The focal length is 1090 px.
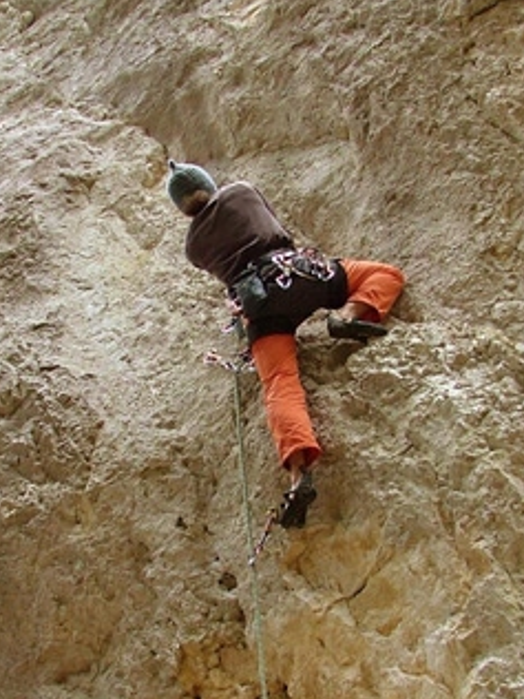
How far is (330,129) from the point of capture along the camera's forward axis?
4873mm

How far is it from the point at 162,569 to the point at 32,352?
125 centimetres

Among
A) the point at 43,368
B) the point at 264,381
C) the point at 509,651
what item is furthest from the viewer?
the point at 43,368

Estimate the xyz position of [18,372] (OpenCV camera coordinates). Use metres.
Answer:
(-1.03, 0.10, 4.57)

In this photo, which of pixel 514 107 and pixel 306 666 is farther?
pixel 514 107

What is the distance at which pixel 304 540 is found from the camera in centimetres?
369

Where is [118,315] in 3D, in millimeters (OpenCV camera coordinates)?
(-641, -152, 4811)

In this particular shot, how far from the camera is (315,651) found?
138 inches

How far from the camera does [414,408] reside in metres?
3.63

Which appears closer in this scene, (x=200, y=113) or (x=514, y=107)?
(x=514, y=107)

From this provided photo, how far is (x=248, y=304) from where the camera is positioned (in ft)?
13.0

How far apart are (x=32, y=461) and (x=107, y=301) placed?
0.89 m

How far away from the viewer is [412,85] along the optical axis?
455 centimetres

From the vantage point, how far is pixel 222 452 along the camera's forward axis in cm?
410

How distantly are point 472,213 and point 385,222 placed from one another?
0.37 m

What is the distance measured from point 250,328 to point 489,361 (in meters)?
0.87

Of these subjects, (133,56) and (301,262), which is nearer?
(301,262)

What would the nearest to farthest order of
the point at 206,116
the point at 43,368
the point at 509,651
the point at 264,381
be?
the point at 509,651 → the point at 264,381 → the point at 43,368 → the point at 206,116

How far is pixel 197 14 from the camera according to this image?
5825 millimetres

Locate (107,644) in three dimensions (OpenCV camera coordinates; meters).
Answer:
(-0.57, 1.09, 3.96)

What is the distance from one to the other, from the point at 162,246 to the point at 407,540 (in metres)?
2.17

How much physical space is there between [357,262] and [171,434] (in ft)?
3.22

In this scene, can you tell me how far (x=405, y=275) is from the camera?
4140 mm
